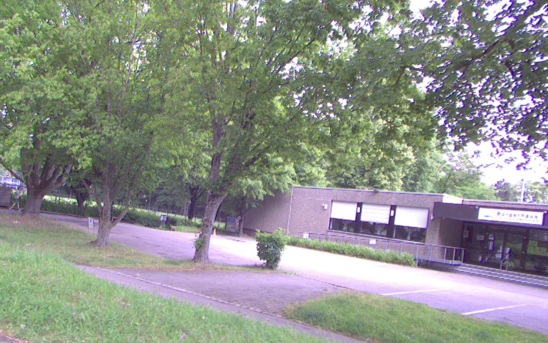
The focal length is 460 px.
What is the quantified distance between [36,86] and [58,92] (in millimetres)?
627

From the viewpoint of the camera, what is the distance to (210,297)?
35.7ft

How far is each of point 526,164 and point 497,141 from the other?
0.85 meters

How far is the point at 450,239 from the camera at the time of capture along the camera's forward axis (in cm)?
3014

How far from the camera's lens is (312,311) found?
10198mm

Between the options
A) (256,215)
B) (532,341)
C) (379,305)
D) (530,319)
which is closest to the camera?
(532,341)

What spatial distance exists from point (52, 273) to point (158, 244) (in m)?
16.5

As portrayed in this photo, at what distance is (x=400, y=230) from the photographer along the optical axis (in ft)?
123

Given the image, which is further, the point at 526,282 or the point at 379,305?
the point at 526,282

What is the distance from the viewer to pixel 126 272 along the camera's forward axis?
12284mm

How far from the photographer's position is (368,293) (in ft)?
47.5

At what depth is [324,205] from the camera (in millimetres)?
35466

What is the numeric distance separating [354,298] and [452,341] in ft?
11.3

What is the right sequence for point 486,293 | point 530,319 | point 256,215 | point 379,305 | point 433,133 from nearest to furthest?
point 433,133 → point 379,305 → point 530,319 → point 486,293 → point 256,215

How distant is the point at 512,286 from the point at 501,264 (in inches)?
277

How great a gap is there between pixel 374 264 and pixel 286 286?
13.4m

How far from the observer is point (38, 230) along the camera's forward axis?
63.0 ft

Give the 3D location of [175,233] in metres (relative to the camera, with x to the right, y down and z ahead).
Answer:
(-6.91, 4.16, 31.52)

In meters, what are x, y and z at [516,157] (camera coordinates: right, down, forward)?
(5.03, -0.24, 10.54)

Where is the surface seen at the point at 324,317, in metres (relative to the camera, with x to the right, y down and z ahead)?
(1.09, 3.10, 10.18)

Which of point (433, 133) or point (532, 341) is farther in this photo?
point (532, 341)

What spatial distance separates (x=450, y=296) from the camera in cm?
1708

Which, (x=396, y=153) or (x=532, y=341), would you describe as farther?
(x=532, y=341)
